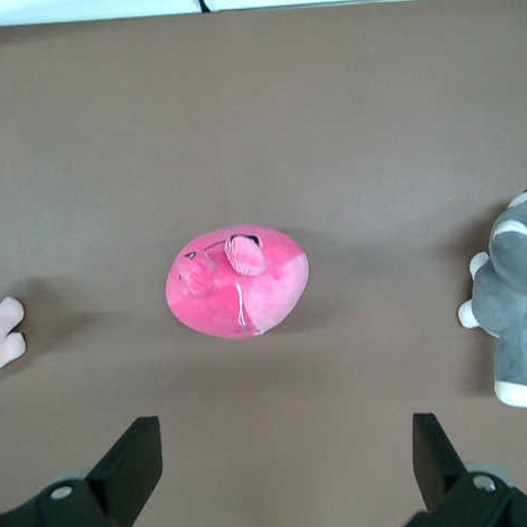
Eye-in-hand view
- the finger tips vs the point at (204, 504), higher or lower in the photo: higher
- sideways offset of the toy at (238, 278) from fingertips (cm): left by 7.5
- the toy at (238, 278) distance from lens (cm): 49.0
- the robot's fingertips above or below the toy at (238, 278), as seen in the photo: below
